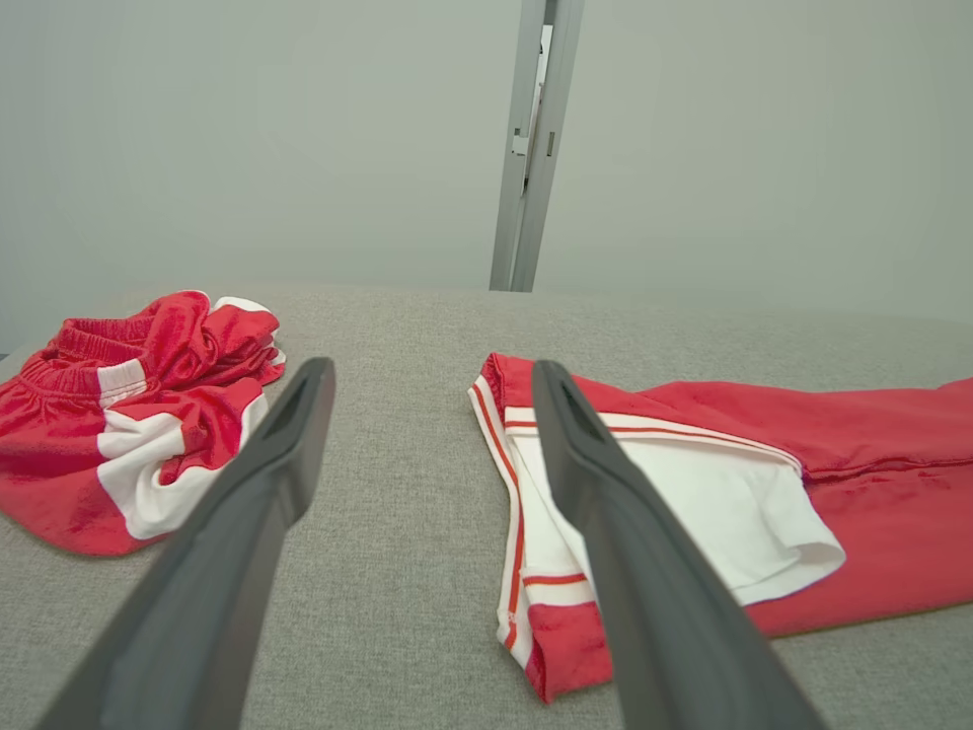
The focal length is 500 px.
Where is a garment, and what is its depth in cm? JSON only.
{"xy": [108, 432], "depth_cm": 25.0}
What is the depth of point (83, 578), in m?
0.225
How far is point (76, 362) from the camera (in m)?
0.310
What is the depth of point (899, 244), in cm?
80.7
